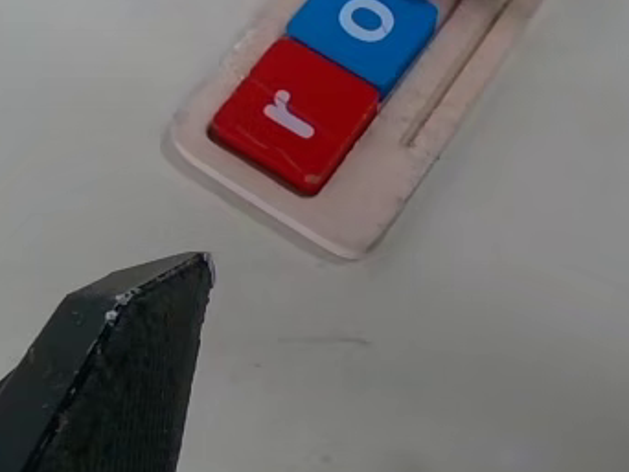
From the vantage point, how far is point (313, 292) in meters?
0.170

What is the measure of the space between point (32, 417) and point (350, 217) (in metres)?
0.118

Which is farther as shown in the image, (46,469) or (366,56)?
(366,56)

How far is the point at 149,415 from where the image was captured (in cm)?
8.1

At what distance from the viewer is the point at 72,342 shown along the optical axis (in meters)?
0.072

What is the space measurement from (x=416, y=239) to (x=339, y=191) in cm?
2.2

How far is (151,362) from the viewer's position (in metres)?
0.082

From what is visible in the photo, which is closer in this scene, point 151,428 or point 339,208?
point 151,428

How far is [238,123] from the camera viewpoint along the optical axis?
18.1 centimetres

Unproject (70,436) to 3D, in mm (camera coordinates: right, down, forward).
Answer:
(-21, 17, 65)

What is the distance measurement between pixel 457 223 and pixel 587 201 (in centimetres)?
3.5

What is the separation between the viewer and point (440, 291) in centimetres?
17.2

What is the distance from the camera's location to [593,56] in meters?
0.195

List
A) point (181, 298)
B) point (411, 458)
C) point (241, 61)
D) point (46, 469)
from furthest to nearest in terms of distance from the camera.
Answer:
point (241, 61), point (411, 458), point (181, 298), point (46, 469)

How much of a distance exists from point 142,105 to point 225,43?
0.028 meters

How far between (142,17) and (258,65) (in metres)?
0.039

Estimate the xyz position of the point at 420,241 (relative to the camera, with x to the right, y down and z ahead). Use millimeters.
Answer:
(26, 1, 177)

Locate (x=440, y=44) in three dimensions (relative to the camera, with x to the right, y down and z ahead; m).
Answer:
(0.034, -0.051, 0.192)

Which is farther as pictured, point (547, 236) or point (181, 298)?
point (547, 236)

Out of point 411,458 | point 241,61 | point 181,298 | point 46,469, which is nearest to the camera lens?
point 46,469

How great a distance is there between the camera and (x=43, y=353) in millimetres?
71

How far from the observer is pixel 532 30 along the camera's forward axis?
19.8cm

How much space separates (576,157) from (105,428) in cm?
14.9
